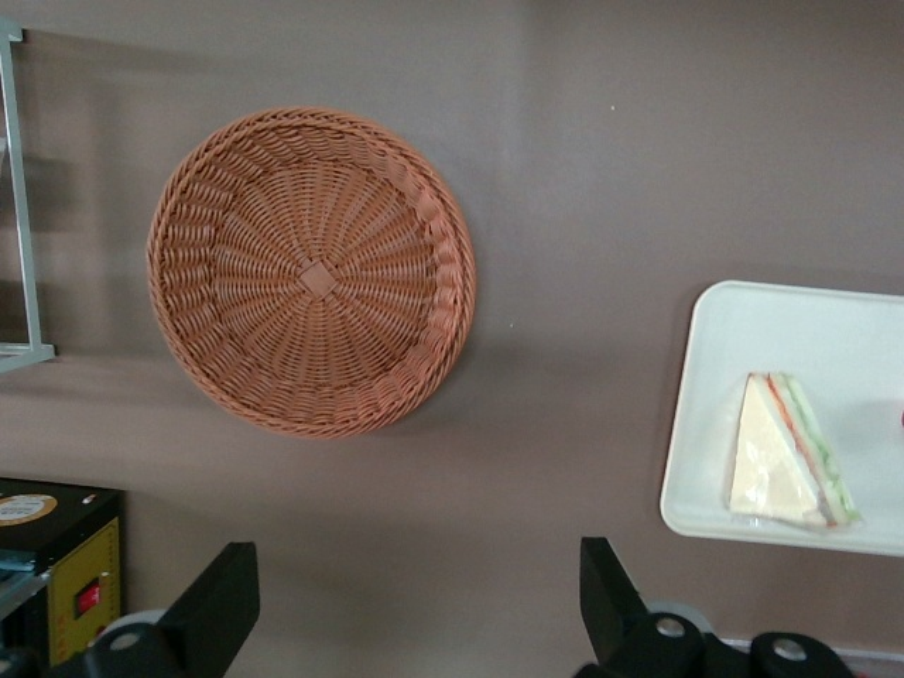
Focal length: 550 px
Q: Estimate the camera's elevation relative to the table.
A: 53.8 cm
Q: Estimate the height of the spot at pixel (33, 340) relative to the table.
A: 1.7 cm
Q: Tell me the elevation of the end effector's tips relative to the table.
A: 38.8 cm
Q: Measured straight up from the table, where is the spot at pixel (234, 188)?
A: 1.8 cm
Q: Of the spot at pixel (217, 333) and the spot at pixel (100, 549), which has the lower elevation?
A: the spot at pixel (217, 333)
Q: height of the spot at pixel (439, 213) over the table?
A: 4.9 cm
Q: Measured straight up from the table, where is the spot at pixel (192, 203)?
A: 4.0 cm
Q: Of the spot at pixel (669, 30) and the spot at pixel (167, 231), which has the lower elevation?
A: the spot at pixel (669, 30)
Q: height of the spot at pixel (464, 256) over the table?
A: 5.6 cm
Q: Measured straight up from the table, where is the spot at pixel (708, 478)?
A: 0.0 cm
